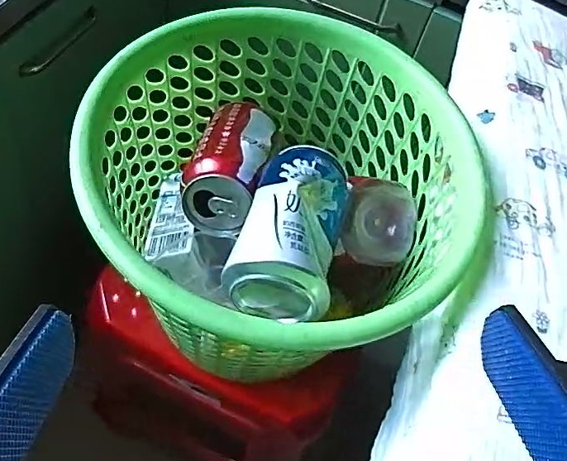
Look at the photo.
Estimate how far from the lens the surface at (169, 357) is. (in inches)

18.6in

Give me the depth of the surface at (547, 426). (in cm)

8.2cm

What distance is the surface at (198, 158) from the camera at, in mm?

353mm

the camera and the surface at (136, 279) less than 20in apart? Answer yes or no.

yes

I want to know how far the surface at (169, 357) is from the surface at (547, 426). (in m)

0.429m

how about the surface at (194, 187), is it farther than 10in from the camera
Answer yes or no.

yes

